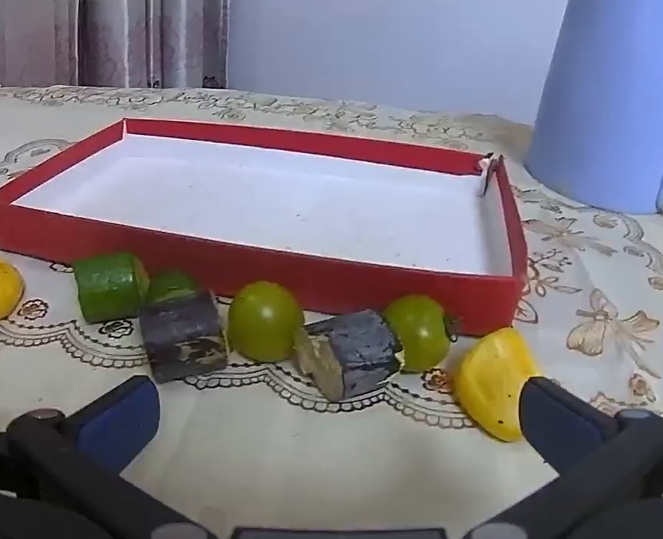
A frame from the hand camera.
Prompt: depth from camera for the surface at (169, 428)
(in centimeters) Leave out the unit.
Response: 20.7

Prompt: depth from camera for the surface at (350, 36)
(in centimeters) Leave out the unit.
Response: 120.9

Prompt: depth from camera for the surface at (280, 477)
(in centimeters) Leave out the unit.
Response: 19.2

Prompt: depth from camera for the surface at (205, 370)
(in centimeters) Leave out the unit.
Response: 22.7

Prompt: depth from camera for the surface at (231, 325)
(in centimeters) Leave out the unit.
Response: 23.8

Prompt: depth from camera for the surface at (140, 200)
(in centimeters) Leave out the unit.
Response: 37.5

